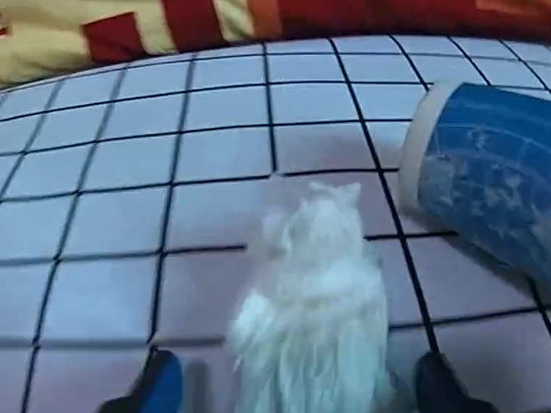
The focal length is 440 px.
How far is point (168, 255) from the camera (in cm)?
16.4
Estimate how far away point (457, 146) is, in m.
0.137
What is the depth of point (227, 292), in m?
0.153
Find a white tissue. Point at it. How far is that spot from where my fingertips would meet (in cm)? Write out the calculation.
Where the fingertips would meet: pixel (292, 361), depth ≈ 13.1 cm
White tissue: pixel (315, 353), depth ≈ 10.6 cm
Ahead = object depth − fingertip depth = 10.6 − 13.1 = -2.5 cm
Right of the fingertips ≈ 0.6 cm
Down from the fingertips ≈ -0.8 cm
Straight-line distance = √(ahead² + right² + down²) = √((-2.5)² + 0.6² + (-0.8)²) = 2.7 cm
